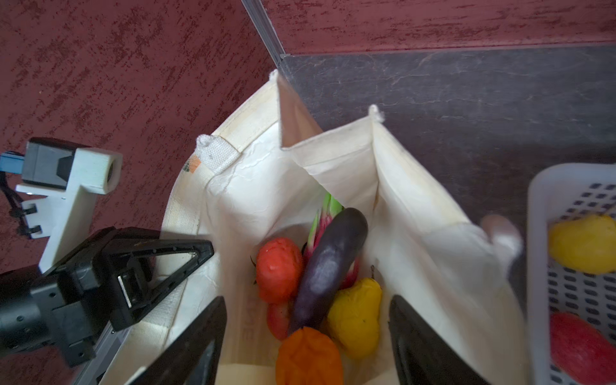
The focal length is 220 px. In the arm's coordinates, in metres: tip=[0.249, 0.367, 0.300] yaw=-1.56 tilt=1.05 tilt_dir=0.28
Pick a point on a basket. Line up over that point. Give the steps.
Basket: at (546, 186)
Where the gripper would land: (373, 315)
Gap right in the image ≈ 0.195 m
Gap up in the image ≈ 0.106 m
Image right, in the arm's axes = (cos(yaw), sin(yaw)) = (cos(-1.56), sin(-1.56)) = (0.011, -1.000)
Image up, in the arm's axes = (-sin(yaw), cos(yaw)) = (1.000, 0.011)
Move = gap right × image right + gap up × image up = 0.195 × (0.011, -1.000) + 0.106 × (1.000, 0.011) = (0.108, -0.194) m
Goal = tip + move = (0.249, 0.367) + (0.108, -0.194) = (0.357, 0.173) m
Distance to move = √(0.108² + (-0.194)²) = 0.222 m
Already lined up (within 0.02 m)? 0.222 ≥ 0.02, so no
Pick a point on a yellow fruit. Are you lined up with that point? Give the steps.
Yellow fruit: at (354, 316)
Where the gripper would land: (373, 315)
Gap right in the image ≈ -0.018 m
Gap up in the image ≈ -0.002 m
Image right, in the arm's axes = (cos(yaw), sin(yaw)) = (cos(-1.56), sin(-1.56)) = (0.011, -1.000)
Image up, in the arm's axes = (-sin(yaw), cos(yaw)) = (1.000, 0.011)
Move = gap right × image right + gap up × image up = -0.018 × (0.011, -1.000) + (-0.002) × (1.000, 0.011) = (-0.002, 0.018) m
Goal = tip + move = (0.249, 0.367) + (-0.002, 0.018) = (0.247, 0.385) m
Distance to move = √((-0.002)² + 0.018²) = 0.018 m
Lined up (within 0.02 m)? 0.018 < 0.02, so yes
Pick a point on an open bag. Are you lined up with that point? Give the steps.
Open bag: at (416, 186)
Where the gripper would land: (373, 315)
Gap right in the image ≈ 0.062 m
Gap up in the image ≈ 0.062 m
Image right, in the arm's axes = (cos(yaw), sin(yaw)) = (cos(-1.56), sin(-1.56)) = (0.011, -1.000)
Image up, in the arm's axes = (-sin(yaw), cos(yaw)) = (1.000, 0.011)
Move = gap right × image right + gap up × image up = 0.062 × (0.011, -1.000) + 0.062 × (1.000, 0.011) = (0.063, -0.061) m
Goal = tip + move = (0.249, 0.367) + (0.063, -0.061) = (0.312, 0.306) m
Distance to move = √(0.063² + (-0.061)²) = 0.088 m
Lined up (within 0.02 m)? 0.088 ≥ 0.02, so no
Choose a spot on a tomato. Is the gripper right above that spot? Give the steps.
Tomato: at (278, 269)
Where the gripper would land: (373, 315)
Gap right in the image ≈ -0.097 m
Gap up in the image ≈ 0.046 m
Image right, in the arm's axes = (cos(yaw), sin(yaw)) = (cos(-1.56), sin(-1.56)) = (0.011, -1.000)
Image up, in the arm's axes = (-sin(yaw), cos(yaw)) = (1.000, 0.011)
Move = gap right × image right + gap up × image up = -0.097 × (0.011, -1.000) + 0.046 × (1.000, 0.011) = (0.045, 0.098) m
Goal = tip + move = (0.249, 0.367) + (0.045, 0.098) = (0.294, 0.465) m
Distance to move = √(0.045² + 0.098²) = 0.108 m
Lined up (within 0.02 m)? 0.108 ≥ 0.02, so no
